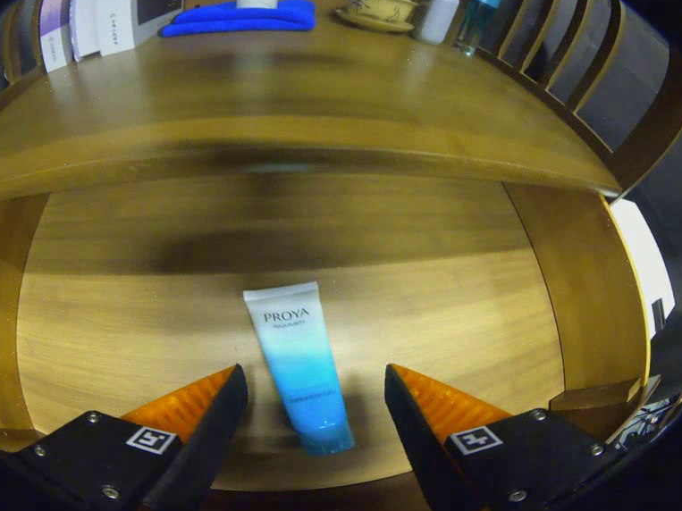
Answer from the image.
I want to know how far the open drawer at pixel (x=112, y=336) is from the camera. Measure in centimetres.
14.7
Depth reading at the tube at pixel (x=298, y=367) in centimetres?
15.0
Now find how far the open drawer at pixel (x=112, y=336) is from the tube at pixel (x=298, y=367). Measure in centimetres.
13.2
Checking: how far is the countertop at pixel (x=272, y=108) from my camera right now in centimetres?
10.5
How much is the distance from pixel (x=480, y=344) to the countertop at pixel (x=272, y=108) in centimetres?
22.8
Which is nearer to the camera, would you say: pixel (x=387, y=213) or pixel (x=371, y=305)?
pixel (x=371, y=305)
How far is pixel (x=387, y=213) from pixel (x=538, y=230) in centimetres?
16.8
